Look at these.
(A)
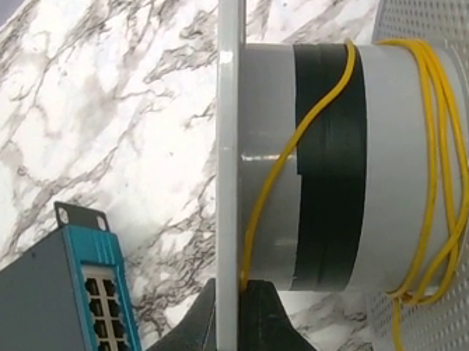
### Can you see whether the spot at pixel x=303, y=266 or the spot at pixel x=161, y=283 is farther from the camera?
The spot at pixel x=161, y=283.

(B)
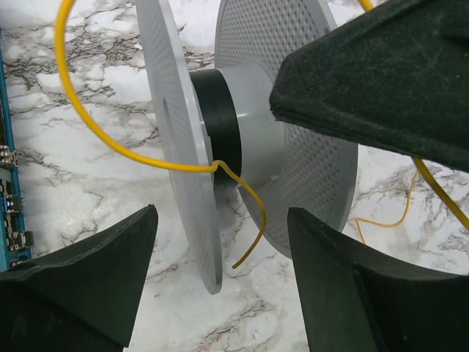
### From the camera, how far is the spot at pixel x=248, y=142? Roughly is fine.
17 centimeters.

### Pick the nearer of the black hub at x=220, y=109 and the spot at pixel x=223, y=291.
The black hub at x=220, y=109.

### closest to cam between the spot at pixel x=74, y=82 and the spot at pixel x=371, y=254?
The spot at pixel x=371, y=254.

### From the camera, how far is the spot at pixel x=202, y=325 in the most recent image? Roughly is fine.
27 centimeters.

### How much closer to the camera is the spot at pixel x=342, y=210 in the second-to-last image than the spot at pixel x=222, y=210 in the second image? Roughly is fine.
15 centimeters.

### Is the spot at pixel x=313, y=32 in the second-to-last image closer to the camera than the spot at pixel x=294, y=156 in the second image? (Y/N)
N.

